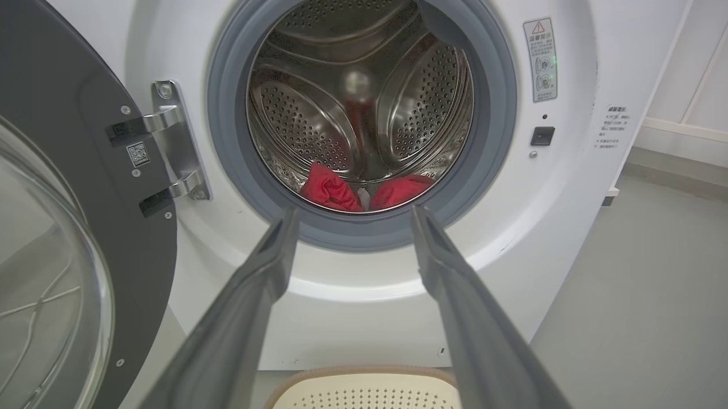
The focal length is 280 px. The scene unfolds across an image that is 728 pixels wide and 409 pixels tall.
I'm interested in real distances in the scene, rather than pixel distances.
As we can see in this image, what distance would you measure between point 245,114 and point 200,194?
0.387 ft

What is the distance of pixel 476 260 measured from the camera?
1.355 feet

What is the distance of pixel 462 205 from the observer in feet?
1.223

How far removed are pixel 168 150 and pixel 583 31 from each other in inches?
17.74

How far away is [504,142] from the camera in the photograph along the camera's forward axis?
0.329 metres

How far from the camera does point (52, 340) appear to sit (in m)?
0.228

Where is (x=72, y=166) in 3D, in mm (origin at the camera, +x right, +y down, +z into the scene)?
(-231, -30, 213)

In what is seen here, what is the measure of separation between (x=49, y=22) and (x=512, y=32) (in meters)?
0.383

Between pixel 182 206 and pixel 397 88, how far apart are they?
51.6 centimetres

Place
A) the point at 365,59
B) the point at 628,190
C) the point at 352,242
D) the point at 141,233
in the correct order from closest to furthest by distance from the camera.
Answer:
the point at 141,233
the point at 352,242
the point at 365,59
the point at 628,190

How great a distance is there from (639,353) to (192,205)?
0.896 metres

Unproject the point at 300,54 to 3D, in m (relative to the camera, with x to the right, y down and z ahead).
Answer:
(-0.137, -0.328, 0.604)

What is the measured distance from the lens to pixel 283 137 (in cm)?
71.5

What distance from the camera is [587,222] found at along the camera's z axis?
371mm

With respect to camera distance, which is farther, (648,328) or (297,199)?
(648,328)

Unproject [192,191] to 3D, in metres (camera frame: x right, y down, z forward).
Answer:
(-0.215, -0.016, 0.351)

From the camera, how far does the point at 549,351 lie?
0.600 m

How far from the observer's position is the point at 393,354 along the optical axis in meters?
0.525

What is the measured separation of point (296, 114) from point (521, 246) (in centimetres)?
56.0

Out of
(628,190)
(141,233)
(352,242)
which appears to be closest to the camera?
(141,233)

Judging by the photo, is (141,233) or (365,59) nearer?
(141,233)

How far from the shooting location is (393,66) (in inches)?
24.99

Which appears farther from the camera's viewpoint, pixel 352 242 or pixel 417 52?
pixel 417 52
